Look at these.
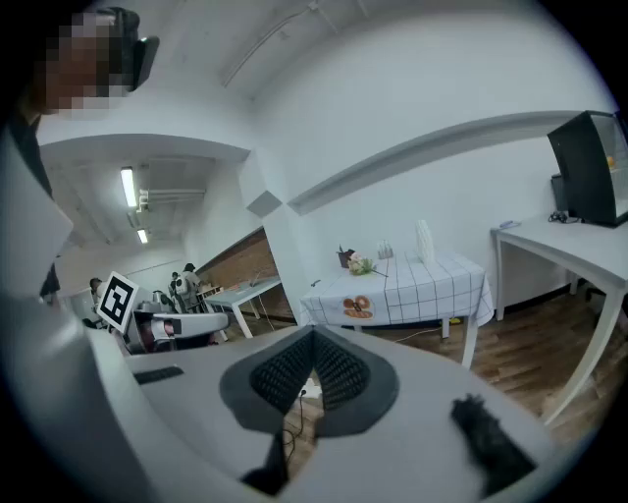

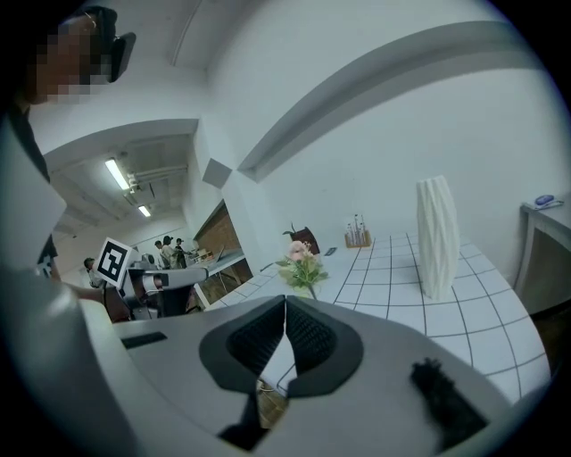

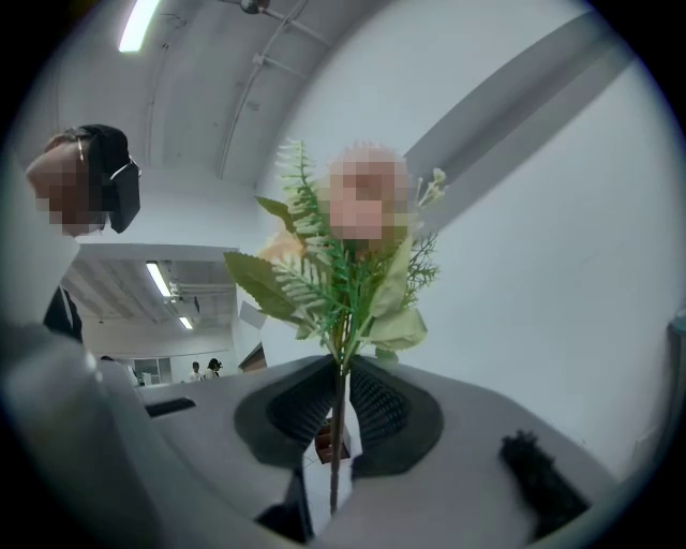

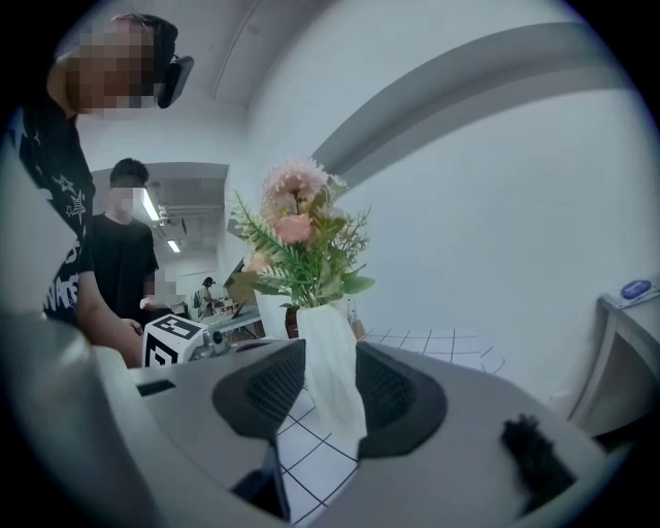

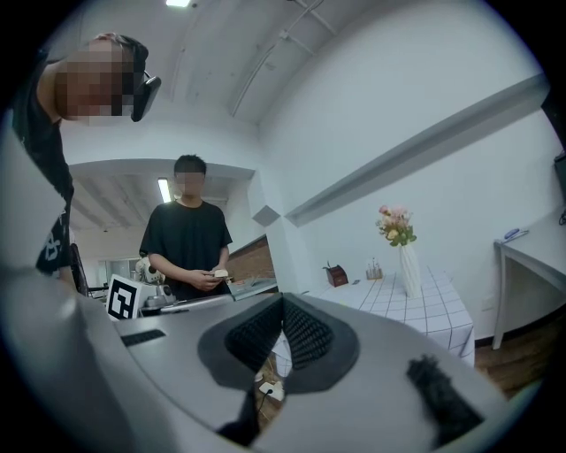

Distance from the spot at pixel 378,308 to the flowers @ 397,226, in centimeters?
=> 32.0
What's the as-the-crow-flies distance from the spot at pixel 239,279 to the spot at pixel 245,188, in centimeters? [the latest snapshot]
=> 241.1
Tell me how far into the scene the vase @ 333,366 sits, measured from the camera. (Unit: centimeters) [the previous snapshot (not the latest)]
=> 14.0
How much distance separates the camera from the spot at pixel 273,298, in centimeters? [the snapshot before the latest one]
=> 110.3
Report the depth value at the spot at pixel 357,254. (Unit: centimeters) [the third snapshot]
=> 10.2
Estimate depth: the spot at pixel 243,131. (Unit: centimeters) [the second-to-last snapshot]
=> 123.6
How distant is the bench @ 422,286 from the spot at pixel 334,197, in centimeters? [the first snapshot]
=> 104.9
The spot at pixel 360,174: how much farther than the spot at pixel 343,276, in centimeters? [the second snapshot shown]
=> 20.4
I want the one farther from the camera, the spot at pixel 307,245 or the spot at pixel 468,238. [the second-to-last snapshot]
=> spot at pixel 468,238
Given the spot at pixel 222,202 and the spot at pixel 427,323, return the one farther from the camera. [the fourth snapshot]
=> spot at pixel 222,202
